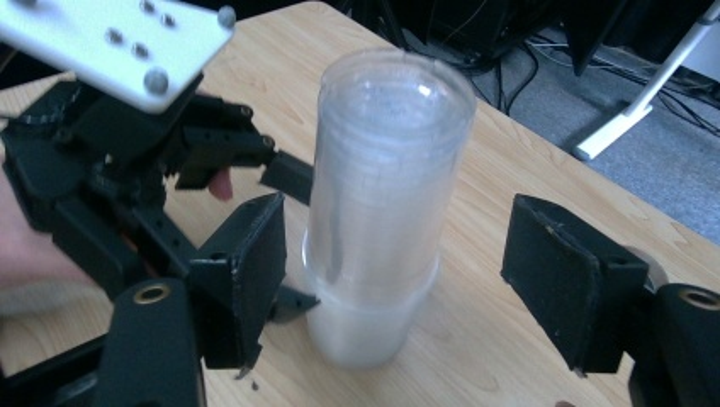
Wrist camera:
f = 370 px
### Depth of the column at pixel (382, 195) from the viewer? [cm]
Depth: 12.2 cm.

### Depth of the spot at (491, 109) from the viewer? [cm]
Depth: 42.8 cm.

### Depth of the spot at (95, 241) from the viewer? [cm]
Depth: 12.5 cm.

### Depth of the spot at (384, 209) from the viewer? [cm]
Depth: 12.8 cm.

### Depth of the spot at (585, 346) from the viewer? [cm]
Depth: 7.2 cm.

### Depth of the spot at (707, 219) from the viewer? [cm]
Depth: 114.8 cm.

